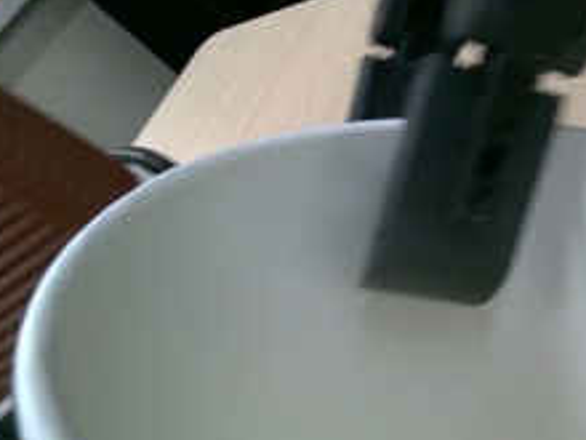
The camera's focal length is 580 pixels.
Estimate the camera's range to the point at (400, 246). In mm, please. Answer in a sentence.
It's about 93 mm away.

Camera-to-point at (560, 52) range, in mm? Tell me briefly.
77 mm or so.

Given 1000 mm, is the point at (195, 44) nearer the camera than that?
Nope.

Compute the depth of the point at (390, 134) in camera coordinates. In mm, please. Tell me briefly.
97 mm.

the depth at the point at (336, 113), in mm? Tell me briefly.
About 401 mm.

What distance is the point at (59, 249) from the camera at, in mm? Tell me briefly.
Roughly 149 mm from the viewpoint.

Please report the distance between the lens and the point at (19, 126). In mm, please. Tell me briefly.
Approximately 155 mm.

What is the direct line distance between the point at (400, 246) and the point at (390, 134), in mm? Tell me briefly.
Approximately 19 mm.

